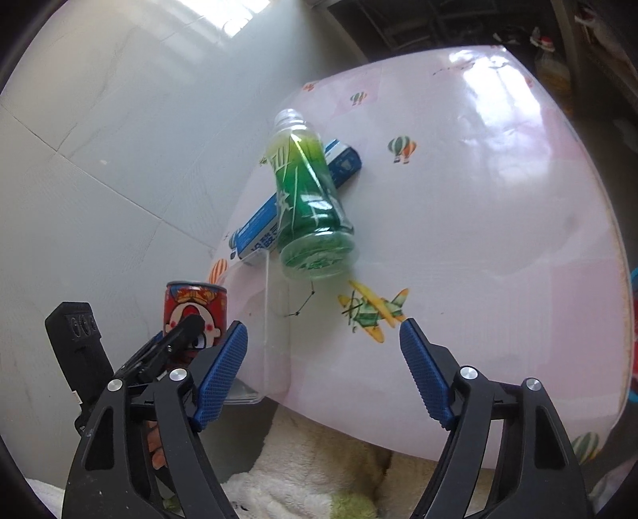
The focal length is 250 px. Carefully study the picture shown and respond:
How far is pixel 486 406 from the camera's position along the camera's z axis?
2.16 inches

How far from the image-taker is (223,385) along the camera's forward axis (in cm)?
8.1

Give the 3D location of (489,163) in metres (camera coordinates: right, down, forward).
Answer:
(0.158, -0.096, 0.185)

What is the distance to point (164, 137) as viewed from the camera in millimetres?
385

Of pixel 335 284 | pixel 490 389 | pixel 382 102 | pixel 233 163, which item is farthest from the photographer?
pixel 233 163

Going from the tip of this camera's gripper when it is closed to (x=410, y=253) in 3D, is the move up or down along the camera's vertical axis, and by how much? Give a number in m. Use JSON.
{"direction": "up", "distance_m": 0.045}

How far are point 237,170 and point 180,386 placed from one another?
562mm

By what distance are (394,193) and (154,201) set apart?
443 mm

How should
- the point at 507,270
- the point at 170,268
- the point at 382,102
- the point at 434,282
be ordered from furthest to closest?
the point at 170,268 → the point at 382,102 → the point at 434,282 → the point at 507,270

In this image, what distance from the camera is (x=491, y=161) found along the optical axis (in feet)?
0.60

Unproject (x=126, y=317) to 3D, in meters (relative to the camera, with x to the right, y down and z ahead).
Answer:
(-0.392, 0.106, 0.354)

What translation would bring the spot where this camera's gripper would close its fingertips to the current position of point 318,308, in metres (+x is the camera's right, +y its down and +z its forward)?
(-0.008, 0.008, 0.110)

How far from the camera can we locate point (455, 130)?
0.23m

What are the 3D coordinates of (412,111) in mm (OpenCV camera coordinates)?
(120, -211, 281)

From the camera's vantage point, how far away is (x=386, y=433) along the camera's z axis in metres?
0.15

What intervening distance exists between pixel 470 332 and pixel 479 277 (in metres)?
0.04

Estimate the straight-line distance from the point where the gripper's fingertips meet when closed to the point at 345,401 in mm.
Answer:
94

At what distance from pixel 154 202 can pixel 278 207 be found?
1.143 ft

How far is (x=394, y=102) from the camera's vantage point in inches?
12.42

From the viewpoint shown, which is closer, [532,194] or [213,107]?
[532,194]

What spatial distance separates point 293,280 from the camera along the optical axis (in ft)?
0.91

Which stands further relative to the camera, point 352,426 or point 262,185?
point 262,185

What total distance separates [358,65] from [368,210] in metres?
1.11

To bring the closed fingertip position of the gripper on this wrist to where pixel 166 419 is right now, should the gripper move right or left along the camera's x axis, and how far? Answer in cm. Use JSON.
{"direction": "left", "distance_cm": 4.8}

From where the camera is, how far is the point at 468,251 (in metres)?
0.17

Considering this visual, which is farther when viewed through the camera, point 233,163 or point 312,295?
point 233,163

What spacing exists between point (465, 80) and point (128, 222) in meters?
0.63
